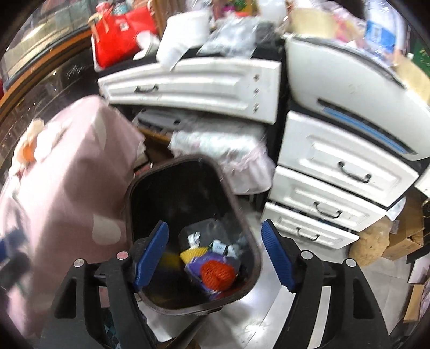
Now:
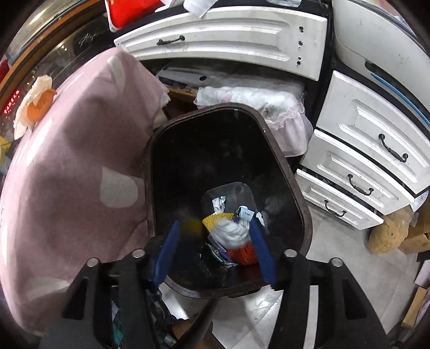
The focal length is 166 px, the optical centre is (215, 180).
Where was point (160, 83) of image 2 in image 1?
[137, 133]
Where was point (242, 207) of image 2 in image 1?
[214, 242]
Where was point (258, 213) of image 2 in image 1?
[230, 246]
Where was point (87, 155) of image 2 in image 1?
[81, 205]
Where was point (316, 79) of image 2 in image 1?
[273, 122]
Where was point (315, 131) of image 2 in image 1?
[277, 168]
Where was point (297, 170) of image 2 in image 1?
[266, 204]
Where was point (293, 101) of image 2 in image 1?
[254, 144]
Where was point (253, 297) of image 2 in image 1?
[238, 323]
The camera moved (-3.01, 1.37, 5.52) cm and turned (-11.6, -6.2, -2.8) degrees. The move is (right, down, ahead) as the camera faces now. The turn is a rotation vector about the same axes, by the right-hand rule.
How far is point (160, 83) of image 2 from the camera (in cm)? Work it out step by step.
Match in image 1: (137, 133)
Lens distortion: too large to triangulate
Depth ≈ 31.7 cm
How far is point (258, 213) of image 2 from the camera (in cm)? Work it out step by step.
Match in image 1: (230, 246)
Lens distortion: too large to triangulate
Depth ≈ 43.7 cm
